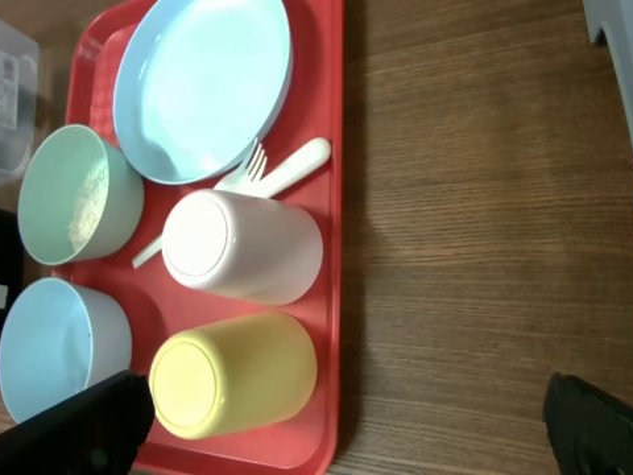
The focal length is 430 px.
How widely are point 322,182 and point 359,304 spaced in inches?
3.52

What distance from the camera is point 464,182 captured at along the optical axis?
0.857ft

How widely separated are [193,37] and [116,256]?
20.7 centimetres

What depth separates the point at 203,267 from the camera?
0.235m

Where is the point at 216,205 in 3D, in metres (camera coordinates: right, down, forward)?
(-0.054, -0.018, 0.238)

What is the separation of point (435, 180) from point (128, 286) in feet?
0.905

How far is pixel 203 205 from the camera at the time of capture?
24.1 cm

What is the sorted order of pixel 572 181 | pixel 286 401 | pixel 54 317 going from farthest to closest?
pixel 54 317 → pixel 286 401 → pixel 572 181

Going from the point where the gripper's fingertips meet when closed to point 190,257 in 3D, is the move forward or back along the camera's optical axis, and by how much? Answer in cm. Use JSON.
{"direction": "forward", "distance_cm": 14.5}

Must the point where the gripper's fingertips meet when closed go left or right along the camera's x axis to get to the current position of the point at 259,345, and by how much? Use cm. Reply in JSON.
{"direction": "left", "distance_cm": 4.0}

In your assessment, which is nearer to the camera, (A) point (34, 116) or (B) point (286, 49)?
(B) point (286, 49)

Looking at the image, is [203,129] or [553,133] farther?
[203,129]

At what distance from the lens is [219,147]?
1.162 ft

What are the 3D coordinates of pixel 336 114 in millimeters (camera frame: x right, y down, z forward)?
(15, -85, 296)

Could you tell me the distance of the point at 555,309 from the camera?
0.228 meters

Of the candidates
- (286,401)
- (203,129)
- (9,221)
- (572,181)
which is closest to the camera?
(572,181)

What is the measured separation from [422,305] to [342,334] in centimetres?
5.8

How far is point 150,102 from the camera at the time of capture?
1.314ft

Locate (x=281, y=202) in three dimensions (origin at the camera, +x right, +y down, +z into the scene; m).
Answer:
(-0.023, -0.024, 0.295)

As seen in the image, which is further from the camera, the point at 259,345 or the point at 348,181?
the point at 348,181

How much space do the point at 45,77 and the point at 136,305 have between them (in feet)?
1.008

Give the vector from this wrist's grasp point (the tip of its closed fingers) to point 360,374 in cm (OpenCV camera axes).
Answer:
(2.2, 5.4, 18.1)

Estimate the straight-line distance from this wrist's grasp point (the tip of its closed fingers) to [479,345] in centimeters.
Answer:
17.6

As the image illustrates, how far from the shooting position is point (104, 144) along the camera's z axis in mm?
352

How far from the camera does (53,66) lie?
1.624 ft

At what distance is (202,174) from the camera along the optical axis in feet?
1.171

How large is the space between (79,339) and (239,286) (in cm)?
23.1
